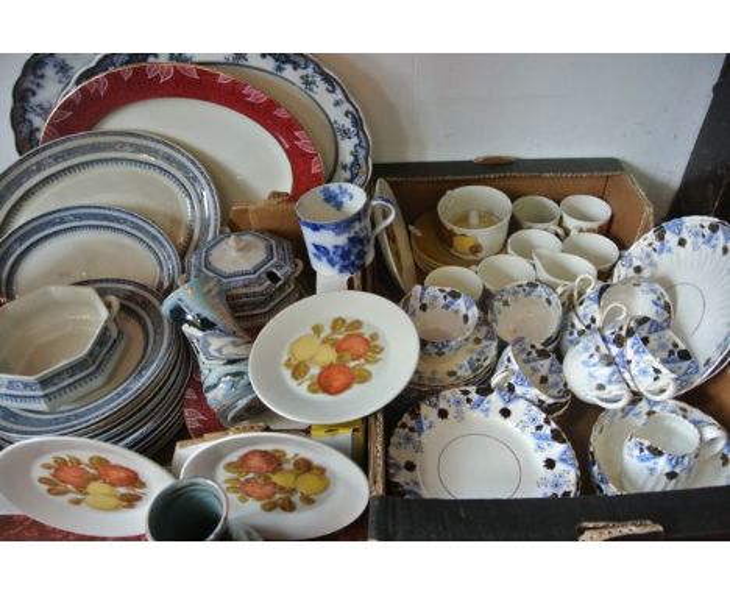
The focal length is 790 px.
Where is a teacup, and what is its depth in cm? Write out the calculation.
Location: (340, 227)
Opposite edges: (336, 275), (343, 183)
Span in the image = √((343 − 336)² + (275 − 183)²) = 92 px
Actual span ≈ 9.5 cm
Distance from the camera = focal length × actual span / span in the image = 790 × 9.5 / 92 = 81.6 cm
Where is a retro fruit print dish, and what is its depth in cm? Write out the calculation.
Location: (334, 358)
Opposite edges: (251, 379), (417, 334)
Span in the image = √((417 − 251)² + (379 − 334)²) = 172 px
Actual span ≈ 16.5 cm
Distance from the camera = focal length × actual span / span in the image = 790 × 16.5 / 172 = 75.8 cm
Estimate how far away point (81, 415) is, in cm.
73.2
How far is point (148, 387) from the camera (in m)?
0.753
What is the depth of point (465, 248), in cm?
93.3
